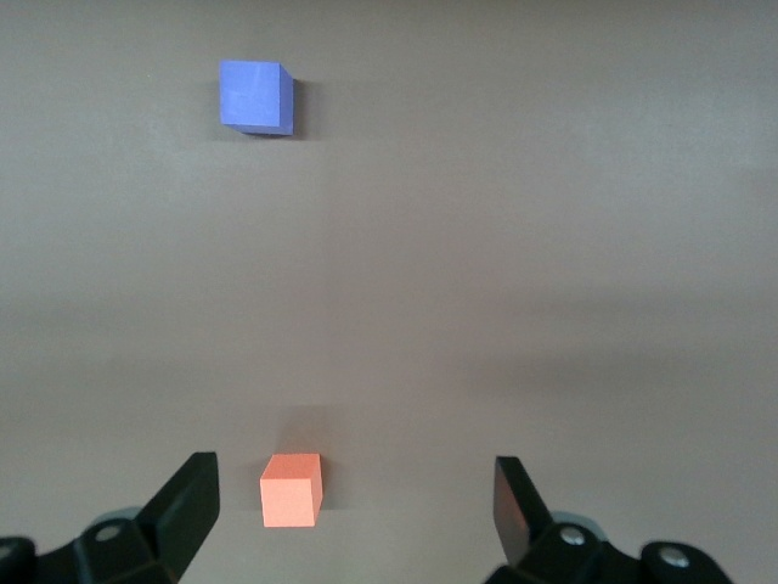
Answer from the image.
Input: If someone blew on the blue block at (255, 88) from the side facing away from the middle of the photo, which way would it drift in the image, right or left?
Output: right
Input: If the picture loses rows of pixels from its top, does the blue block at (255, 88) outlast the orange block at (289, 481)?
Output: no
